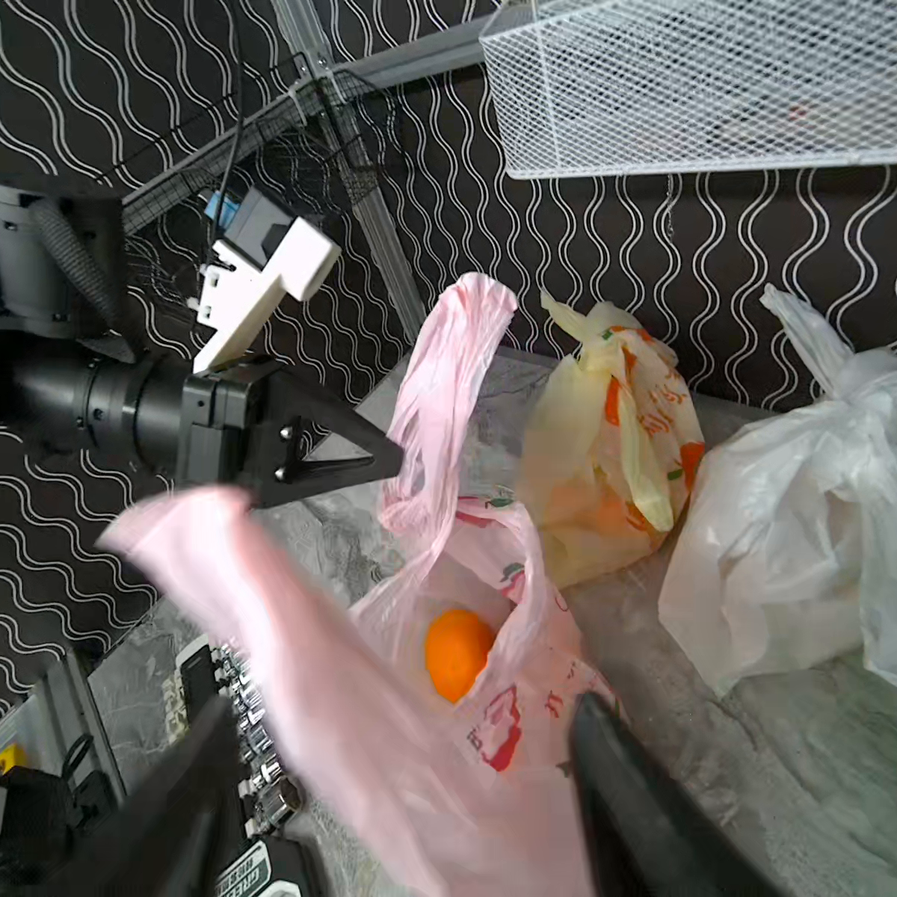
Question: What direction, left or right, puts the gripper in line with the yellowish bag at 605,466? Answer in a sentence.
Answer: For alignment with the yellowish bag at 605,466, the direction of travel is right.

Question: The white bag at 830,529 sideways from the fingers: how far (cm)? Answer in a sentence.
Answer: The lateral offset of the white bag at 830,529 from the gripper fingertips is 27.7 cm right.

Question: How far away along the pointing direction is the yellowish bag at 605,466 from the gripper fingertips (cm)? Answer in a sentence.
Answer: In the gripper's forward direction, the gap from the tips to the yellowish bag at 605,466 measures 33.2 cm.

Question: How far ahead of your fingertips is the white bag at 830,529, counting only the way the gripper faces (cm)? Answer in a sentence.
Answer: The gripper's remaining advance to be level with the white bag at 830,529 is 21.1 cm.

